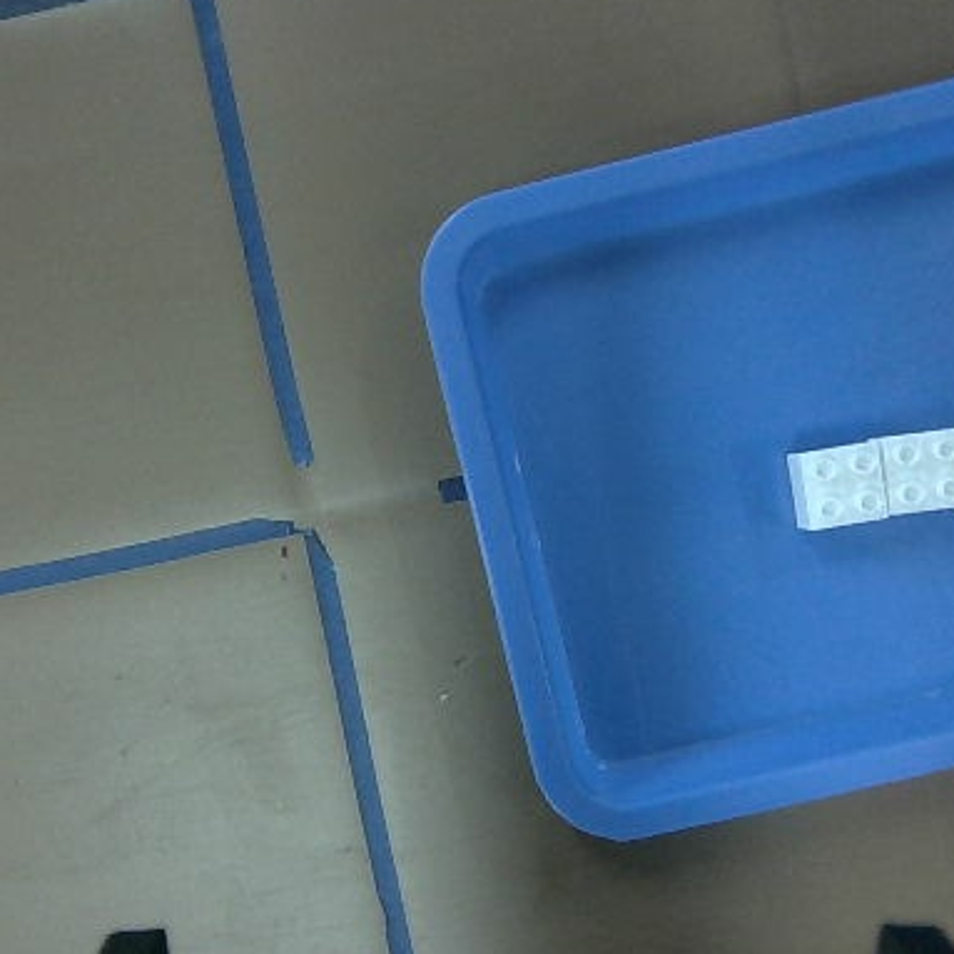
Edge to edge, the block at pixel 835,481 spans 3.6 cm.
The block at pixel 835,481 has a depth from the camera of 47.2 cm.
